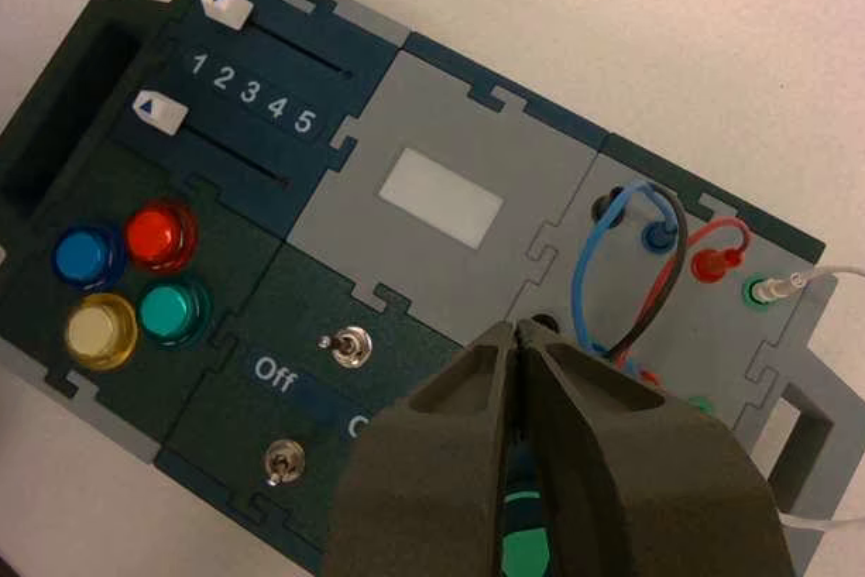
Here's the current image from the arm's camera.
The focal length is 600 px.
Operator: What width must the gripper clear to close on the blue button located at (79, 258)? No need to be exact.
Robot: 2 centimeters.
